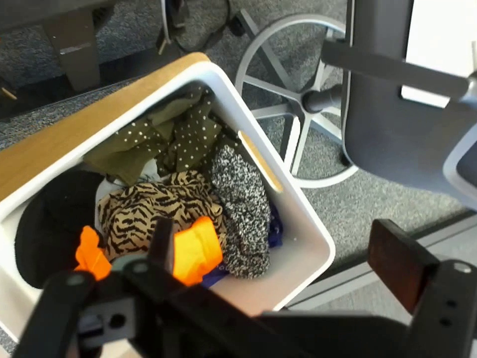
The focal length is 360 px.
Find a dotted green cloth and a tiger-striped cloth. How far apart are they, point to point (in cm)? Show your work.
Dotted green cloth: pixel (175, 134), depth: about 50.4 cm
Tiger-striped cloth: pixel (177, 199), depth: about 47.8 cm
Offset across the image: about 8.8 cm
Depth offset = 50.4 - 47.8 = 2.6 cm
Total distance = sqrt(offset across the image^2 + depth offset^2) = sqrt(8.8^2 + 2.6^2) = 9.2 cm
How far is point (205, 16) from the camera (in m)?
1.213
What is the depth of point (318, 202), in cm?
143.6
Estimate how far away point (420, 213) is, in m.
1.566
